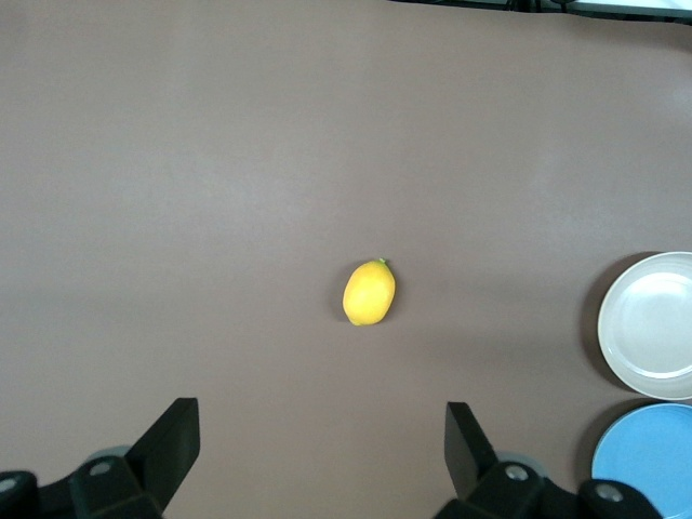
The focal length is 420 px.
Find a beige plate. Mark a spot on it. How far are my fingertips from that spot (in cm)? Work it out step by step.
Where the fingertips would meet: pixel (323, 422), depth ≈ 16.4 cm
Beige plate: pixel (649, 325), depth ≈ 55.4 cm
Ahead = object depth − fingertip depth = 55.4 − 16.4 = 39.0 cm
Right of the fingertips ≈ 41.1 cm
Down from the fingertips ≈ 2.0 cm
Total distance = √(ahead² + right² + down²) = √(39.0² + 41.1² + 2.0²) = 56.7 cm
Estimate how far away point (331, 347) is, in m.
0.591
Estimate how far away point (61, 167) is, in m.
0.594
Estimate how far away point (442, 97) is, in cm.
56.5
